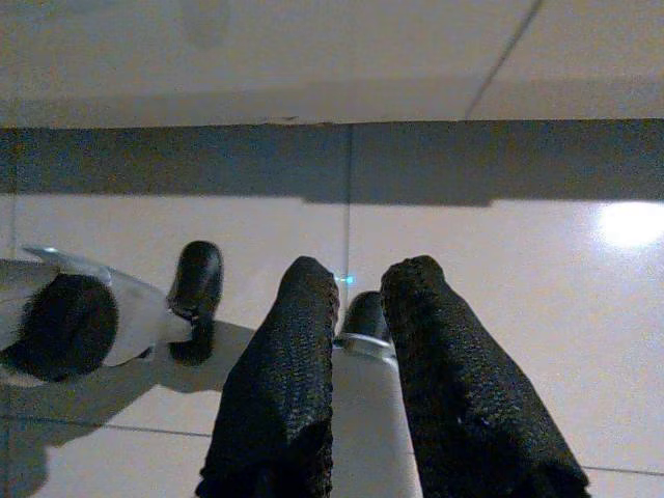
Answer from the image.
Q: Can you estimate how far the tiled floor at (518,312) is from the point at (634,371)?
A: About 18.0cm.
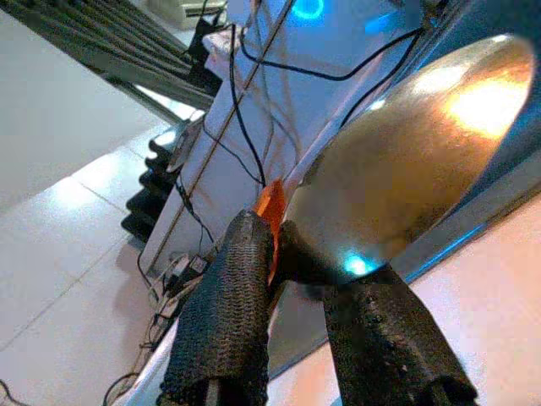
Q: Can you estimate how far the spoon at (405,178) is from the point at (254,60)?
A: About 52.9cm.
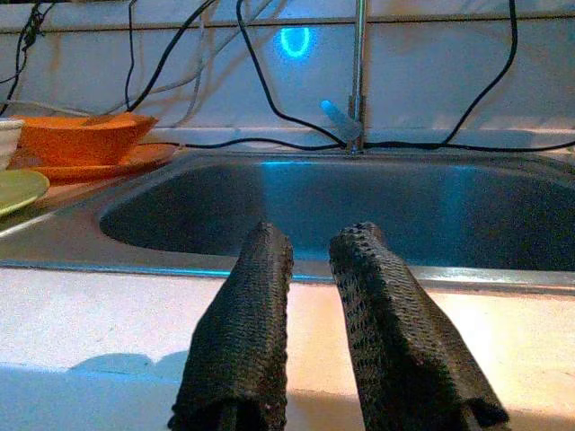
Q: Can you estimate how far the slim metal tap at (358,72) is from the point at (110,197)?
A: About 37.9cm.
